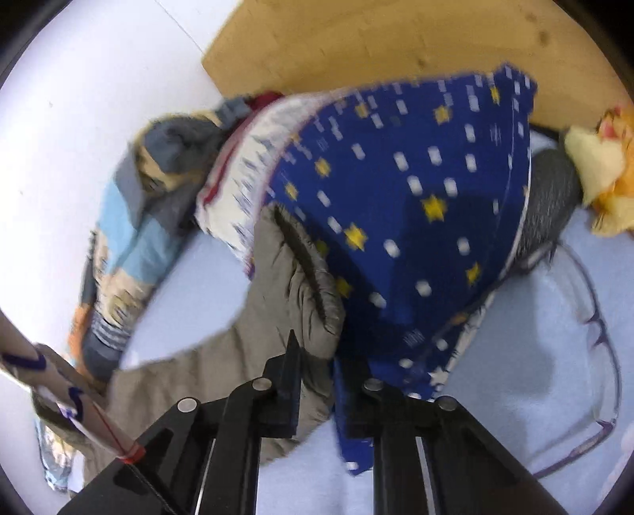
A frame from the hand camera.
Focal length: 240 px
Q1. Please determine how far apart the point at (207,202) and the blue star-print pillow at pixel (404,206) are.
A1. 40.7 cm.

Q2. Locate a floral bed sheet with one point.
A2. I can't find the floral bed sheet in this picture.

